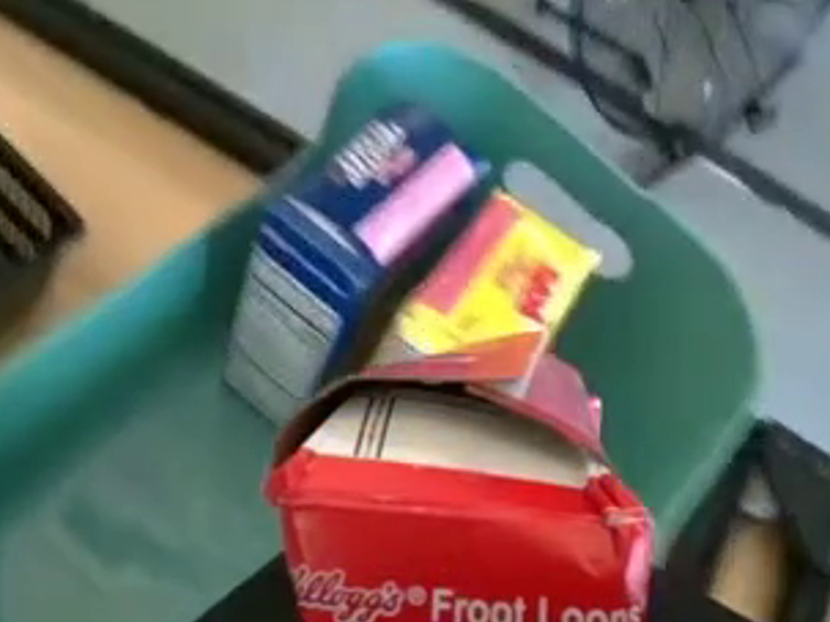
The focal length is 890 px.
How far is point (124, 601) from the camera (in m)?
0.334
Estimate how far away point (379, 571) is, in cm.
7.9
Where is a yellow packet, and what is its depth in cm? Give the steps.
Pixel: (499, 291)
Endpoints: (441, 260), (555, 336)
Apparent span = √((555 - 441)² + (336 - 260)²) = 137 px
Actual span ≈ 4.3 cm
Depth = focal length × actual span / apparent span = 890 × 4.3 / 137 = 27.9 cm
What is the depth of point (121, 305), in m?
0.306
